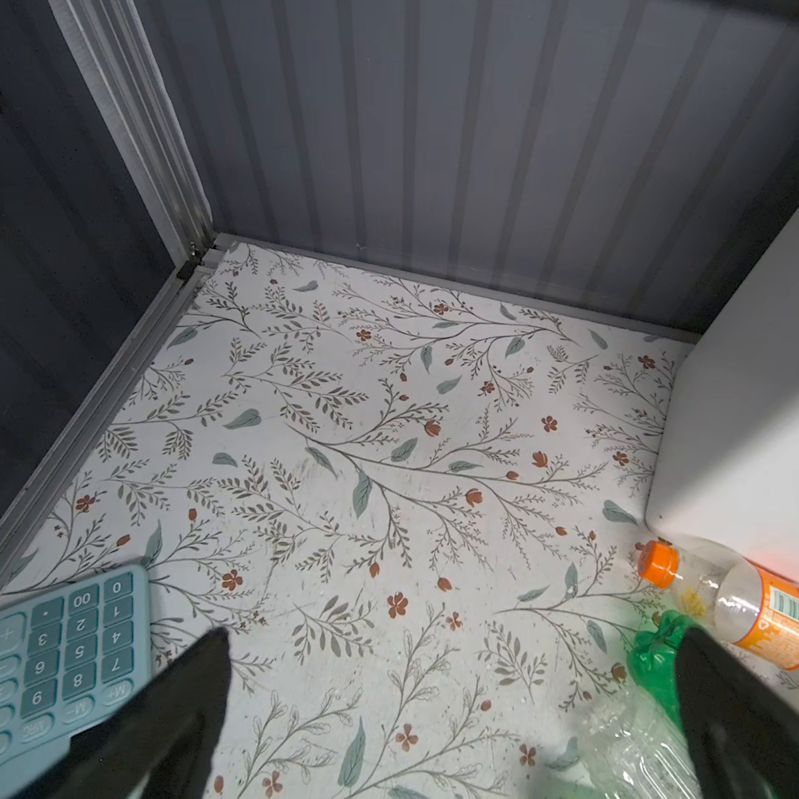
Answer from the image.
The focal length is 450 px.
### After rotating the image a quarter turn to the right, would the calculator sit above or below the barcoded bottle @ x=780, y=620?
above

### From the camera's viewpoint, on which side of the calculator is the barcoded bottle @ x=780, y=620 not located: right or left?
left

